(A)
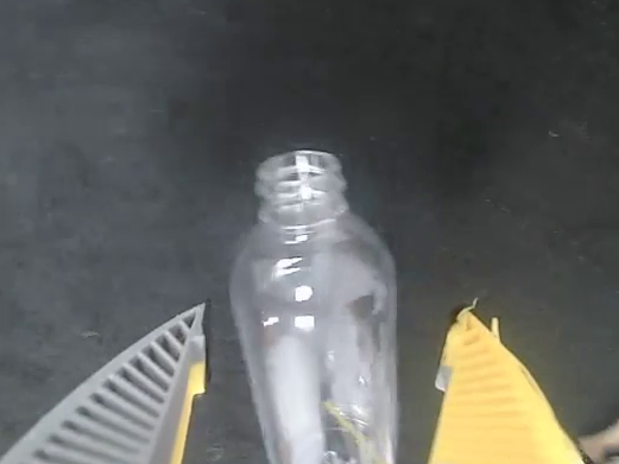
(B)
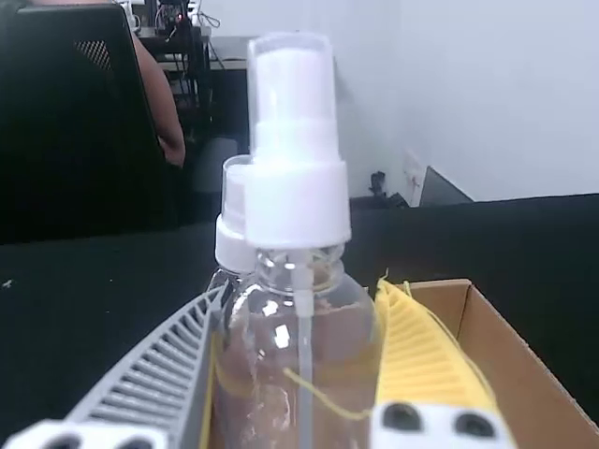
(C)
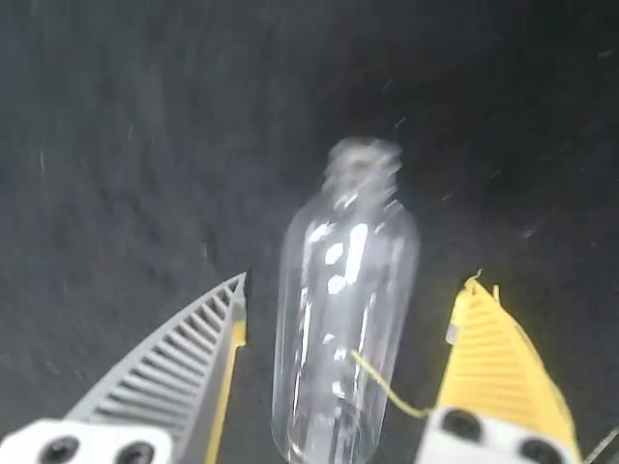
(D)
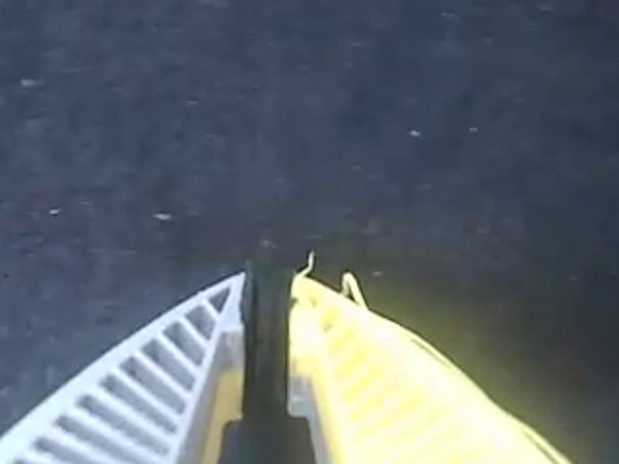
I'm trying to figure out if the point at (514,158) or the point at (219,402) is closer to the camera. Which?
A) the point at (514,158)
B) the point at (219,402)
B)
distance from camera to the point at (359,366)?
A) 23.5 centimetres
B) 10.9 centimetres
B)
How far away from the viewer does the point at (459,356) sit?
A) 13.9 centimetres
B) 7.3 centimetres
A)
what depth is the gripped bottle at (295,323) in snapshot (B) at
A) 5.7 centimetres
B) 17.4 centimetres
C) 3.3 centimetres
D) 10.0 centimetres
D)
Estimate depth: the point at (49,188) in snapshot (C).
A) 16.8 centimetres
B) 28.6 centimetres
A)
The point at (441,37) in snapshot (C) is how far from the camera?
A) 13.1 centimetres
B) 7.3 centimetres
A)
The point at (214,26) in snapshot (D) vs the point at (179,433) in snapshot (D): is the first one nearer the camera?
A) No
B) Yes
A)
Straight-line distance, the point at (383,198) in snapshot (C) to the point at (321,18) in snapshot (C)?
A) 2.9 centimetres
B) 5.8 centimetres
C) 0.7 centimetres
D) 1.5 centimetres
B)
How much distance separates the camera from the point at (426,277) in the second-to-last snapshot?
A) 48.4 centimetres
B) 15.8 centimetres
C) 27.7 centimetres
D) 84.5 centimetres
B)
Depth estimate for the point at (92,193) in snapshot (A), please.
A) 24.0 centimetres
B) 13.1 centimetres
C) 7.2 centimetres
B)
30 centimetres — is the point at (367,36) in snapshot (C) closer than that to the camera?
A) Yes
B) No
A)
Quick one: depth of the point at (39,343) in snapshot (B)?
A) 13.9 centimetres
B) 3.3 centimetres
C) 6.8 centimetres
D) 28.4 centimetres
D)
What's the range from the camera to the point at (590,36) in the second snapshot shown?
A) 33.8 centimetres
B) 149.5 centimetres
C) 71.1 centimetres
C)
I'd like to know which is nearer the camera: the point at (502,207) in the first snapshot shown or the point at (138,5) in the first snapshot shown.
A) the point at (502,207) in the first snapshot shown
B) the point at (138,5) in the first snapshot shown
B)
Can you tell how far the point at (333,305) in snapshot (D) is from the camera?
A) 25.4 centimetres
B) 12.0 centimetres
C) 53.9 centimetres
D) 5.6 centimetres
B)
